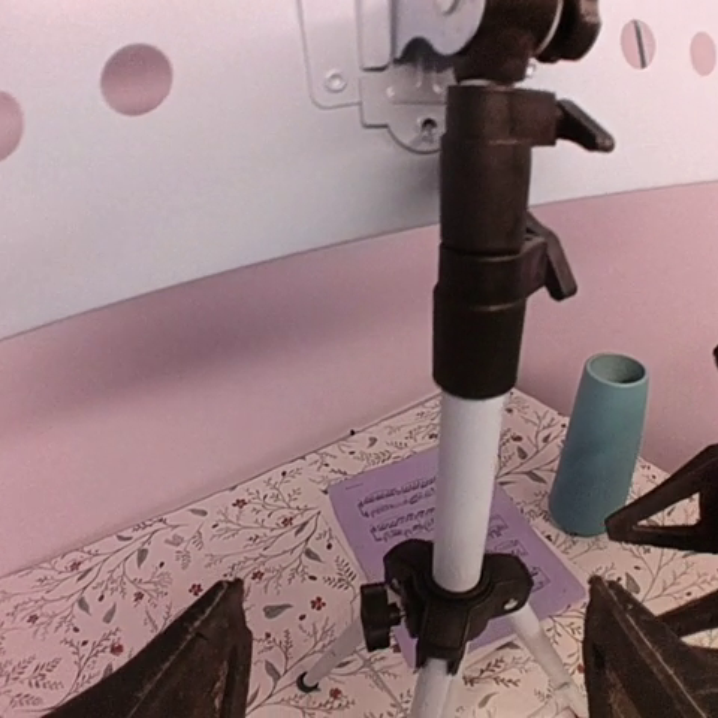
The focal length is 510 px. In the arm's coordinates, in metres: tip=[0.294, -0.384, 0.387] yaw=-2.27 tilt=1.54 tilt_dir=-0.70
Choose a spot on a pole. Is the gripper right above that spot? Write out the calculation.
Pole: pixel (467, 465)
Where the gripper would land: below the picture
Error right in the picture ≈ 0.016 m
Error up in the picture ≈ 0.058 m
Picture right, in the arm's axes = (cos(yaw), sin(yaw)) = (cos(-2.27), sin(-2.27)) = (-0.644, -0.765)
Picture up, in the arm's axes = (-sin(yaw), cos(yaw)) = (0.765, -0.644)
Move = error right × picture right + error up × picture up = 0.016 × (-0.644, -0.765) + 0.058 × (0.765, -0.644) = (0.034, -0.050) m
Target = tip + move = (0.294, -0.384) + (0.034, -0.050) = (0.328, -0.434) m
Length of the move = √(0.034² + (-0.050)²) = 0.060 m
Lined up (within 0.02 m)? 0.060 ≥ 0.02, so no
